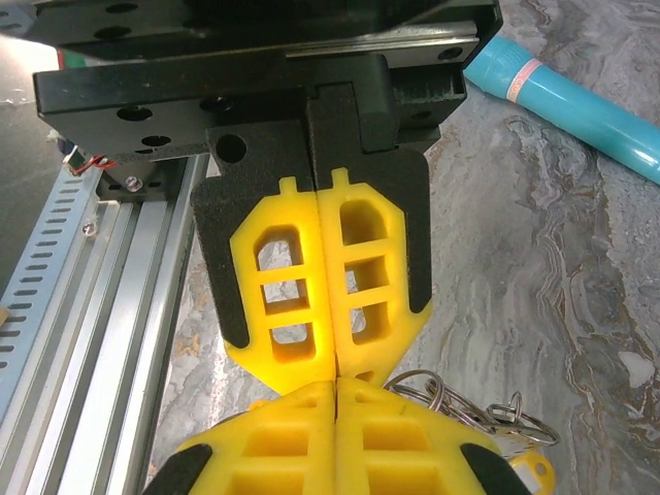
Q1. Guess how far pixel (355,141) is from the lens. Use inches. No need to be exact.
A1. 3 in

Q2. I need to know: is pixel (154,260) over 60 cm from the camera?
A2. no

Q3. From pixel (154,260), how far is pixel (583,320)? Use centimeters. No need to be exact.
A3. 31 cm

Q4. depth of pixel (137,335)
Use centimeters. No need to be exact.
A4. 28 cm

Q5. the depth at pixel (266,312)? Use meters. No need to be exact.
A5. 0.09 m

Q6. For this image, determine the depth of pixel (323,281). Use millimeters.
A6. 91 mm

